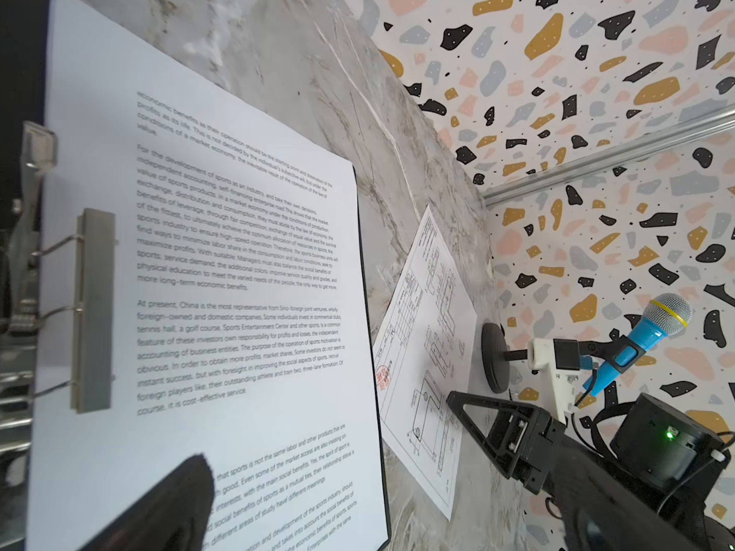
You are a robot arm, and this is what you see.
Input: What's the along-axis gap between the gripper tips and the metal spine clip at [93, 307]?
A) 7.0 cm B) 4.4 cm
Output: B
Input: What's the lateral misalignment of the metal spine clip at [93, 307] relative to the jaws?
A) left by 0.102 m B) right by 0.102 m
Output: A
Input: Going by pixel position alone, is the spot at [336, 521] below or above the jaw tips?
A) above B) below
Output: B
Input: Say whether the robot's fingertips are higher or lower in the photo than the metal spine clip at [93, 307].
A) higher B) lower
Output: B
